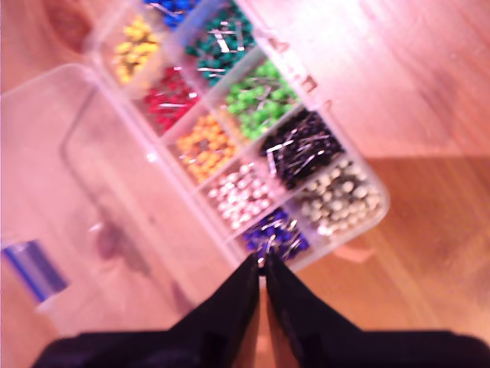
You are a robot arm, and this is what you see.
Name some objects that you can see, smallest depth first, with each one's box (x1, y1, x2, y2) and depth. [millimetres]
- white push pin: [353, 186, 368, 199]; 127 mm
- white push pin: [342, 181, 354, 193]; 129 mm
- white push pin: [330, 168, 341, 179]; 130 mm
- white push pin: [318, 173, 331, 187]; 131 mm
- white push pin: [329, 200, 343, 212]; 131 mm
- white push pin: [316, 184, 326, 196]; 133 mm
- white push pin: [312, 199, 322, 209]; 134 mm
- white push pin: [310, 209, 322, 222]; 134 mm
- clear plastic compartment box: [2, 0, 389, 333]; 172 mm

